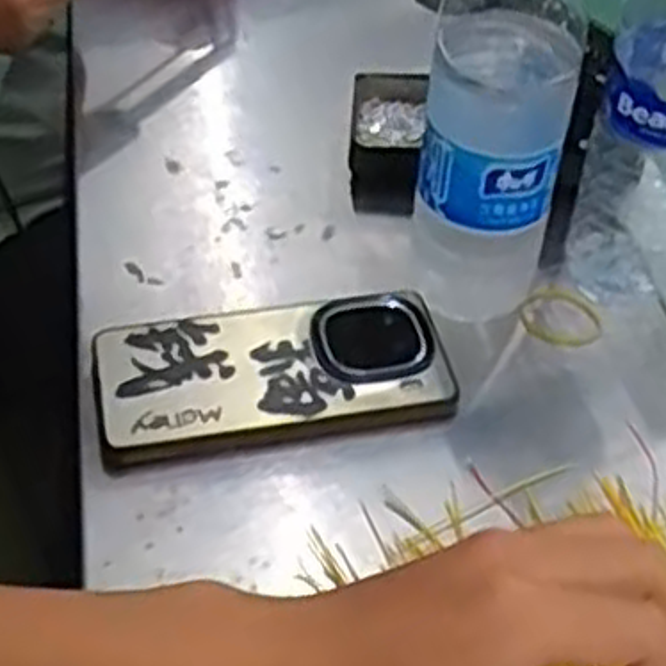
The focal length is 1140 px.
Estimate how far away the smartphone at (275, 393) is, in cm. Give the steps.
Edge pixels: (95, 402), (444, 348)
True size across the view ≈ 16.5 cm
Size in pixels = √((444 − 95)² + (402 − 348)²) = 353 px
Depth = focal length × true size / size in pixels = 1140 × 16.5 / 353 = 53.3 cm
